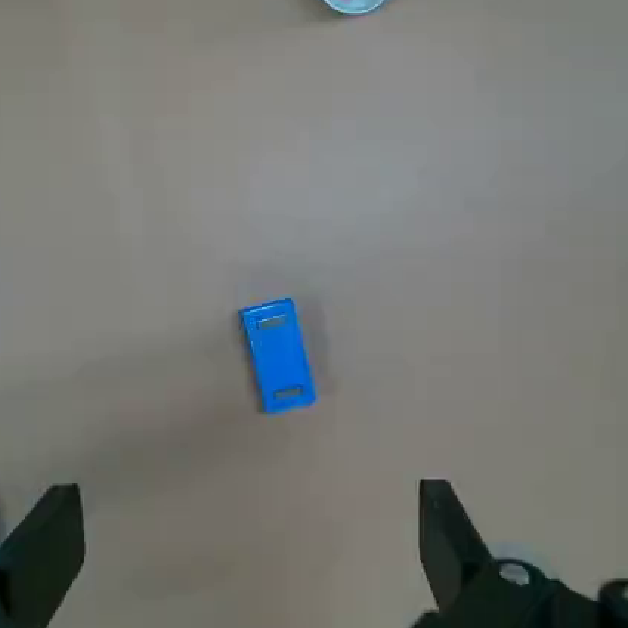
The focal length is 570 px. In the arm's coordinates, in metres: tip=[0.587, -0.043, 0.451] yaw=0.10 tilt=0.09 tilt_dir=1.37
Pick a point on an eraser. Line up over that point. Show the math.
Eraser: at (278, 353)
Spot straight below the gripper: (269, 327)
Gap right in the image: about 0.008 m
Gap up in the image: about -0.026 m
Image right, in the arm's axes = (cos(yaw), sin(yaw)) = (cos(0.10), sin(0.10)) = (0.995, 0.100)
Image up, in the arm's axes = (-sin(yaw), cos(yaw)) = (-0.100, 0.995)
Move = gap right * image right + gap up * image up = 0.008 * (0.995, 0.100) + (-0.026) * (-0.100, 0.995) = (0.011, -0.025) m
Target = tip + move = (0.587, -0.043) + (0.011, -0.025) = (0.598, -0.068) m
Distance to move = sqrt(0.011^2 + (-0.025)^2) = 0.027 m
Lined up already (within 0.02 m)? 0.027 >= 0.02, so no
